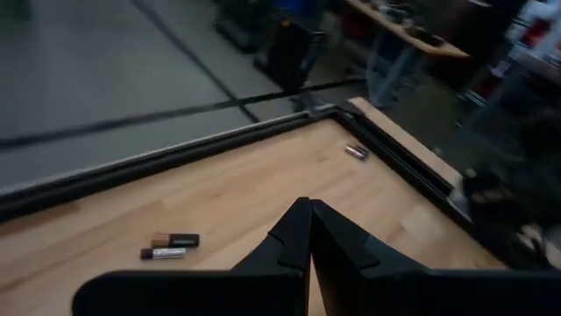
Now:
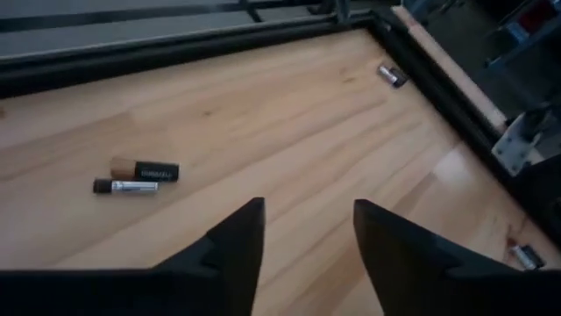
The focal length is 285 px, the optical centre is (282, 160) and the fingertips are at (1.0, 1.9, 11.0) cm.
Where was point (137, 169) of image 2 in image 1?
[171, 240]
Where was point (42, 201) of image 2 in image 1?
[106, 267]
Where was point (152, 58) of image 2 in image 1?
[173, 161]
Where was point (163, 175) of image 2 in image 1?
[189, 242]
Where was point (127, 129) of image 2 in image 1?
[161, 211]
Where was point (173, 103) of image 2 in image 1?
[191, 189]
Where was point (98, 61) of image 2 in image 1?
[140, 166]
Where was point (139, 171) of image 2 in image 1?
[172, 241]
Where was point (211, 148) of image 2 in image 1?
[221, 220]
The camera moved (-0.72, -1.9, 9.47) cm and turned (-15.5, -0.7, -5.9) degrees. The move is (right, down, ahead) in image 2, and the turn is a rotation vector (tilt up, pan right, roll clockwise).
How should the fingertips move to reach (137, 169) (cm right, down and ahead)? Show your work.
In image 1: (171, 240)
Lens distortion: small
With the camera's turn undone = (171, 240) rotated by (15.5, 0.7, 5.9) degrees = (175, 150)
Disparity in x = 175 - 137 = 38 px
Pixels from centre = 175 - 282 = -107 px
Depth = (focal length * move right - pixels from centre * move ahead) / disparity = (285 * (-0.72) - (-107) * 9.47) / 38 = (-205.2 - (-1013.29)) / 38 = 808.09 / 38 = 21.3 cm
Right of the camera = (x - centre x) * depth / focal length = (137 - 282) * 21.3 / 285 = -10.8 cm
Down from the camera = (y - centre y) * depth / focal length = (169 - 160) * 21.3 / 285 = 0.7 cm
Offset = (right, down, depth) - fingertips = (-10.8, 0.7, 21.3) - (1.0, 1.9, 11.0) = (-11.8, -1.2, 10.3) cm
Would closing now pinch that exact spot? no
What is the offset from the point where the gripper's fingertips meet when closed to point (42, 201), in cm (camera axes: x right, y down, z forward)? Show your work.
In image 1: (106, 267)
Lens distortion: small
With the camera's turn undone = (106, 267) rotated by (15.5, 0.7, 5.9) degrees = (114, 168)
Disparity in x = 114 - 42 = 72 px
Pixels from centre = 114 - 282 = -168 px
Depth = (focal length * move right - pixels from centre * move ahead) / disparity = (285 * (-0.72) - (-168) * 9.47) / 72 = (-205.2 - (-1590.96)) / 72 = 1385.76 / 72 = 19.2 cm
Right of the camera: about -16.4 cm
Down from the camera: about 2.8 cm
Offset = (right, down, depth) - fingertips = (-16.4, 2.8, 19.2) - (1.0, 1.9, 11.0) = (-17.4, 0.9, 8.2) cm
Would closing now pinch that exact spot? no
